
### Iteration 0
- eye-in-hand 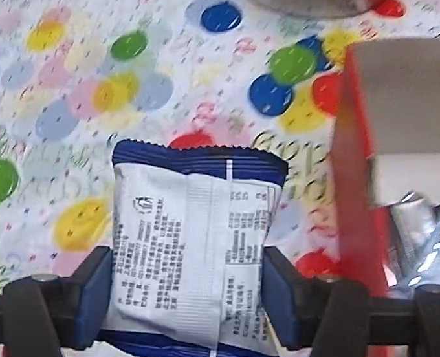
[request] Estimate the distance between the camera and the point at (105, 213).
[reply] The camera is 14.0 inches from the point at (105, 213).
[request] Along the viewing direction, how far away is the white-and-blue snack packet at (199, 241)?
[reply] It's 5.6 inches away.
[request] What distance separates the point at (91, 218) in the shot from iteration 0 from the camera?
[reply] Maybe 13.9 inches.
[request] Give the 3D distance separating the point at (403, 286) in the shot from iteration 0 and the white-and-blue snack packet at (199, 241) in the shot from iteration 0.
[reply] 6.7 inches or so.

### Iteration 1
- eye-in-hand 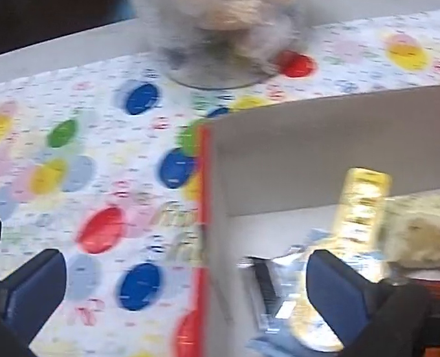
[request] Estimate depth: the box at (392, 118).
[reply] 12.9 inches.
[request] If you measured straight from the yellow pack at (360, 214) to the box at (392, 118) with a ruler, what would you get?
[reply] roughly 3.1 inches
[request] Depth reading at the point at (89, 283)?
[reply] I'd estimate 15.2 inches.
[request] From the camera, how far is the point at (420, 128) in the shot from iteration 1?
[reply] The camera is 13.1 inches from the point at (420, 128) in the shot from iteration 1.
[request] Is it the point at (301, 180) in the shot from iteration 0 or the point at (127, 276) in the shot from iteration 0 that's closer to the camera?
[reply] It's the point at (127, 276) in the shot from iteration 0.
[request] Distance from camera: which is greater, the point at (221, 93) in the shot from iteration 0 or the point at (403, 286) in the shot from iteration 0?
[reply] The point at (221, 93) in the shot from iteration 0 is further away.
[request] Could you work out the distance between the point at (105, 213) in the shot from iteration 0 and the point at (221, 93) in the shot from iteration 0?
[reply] Just about 5.8 inches.
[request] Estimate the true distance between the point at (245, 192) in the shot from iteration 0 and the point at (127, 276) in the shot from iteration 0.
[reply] About 1.7 inches apart.
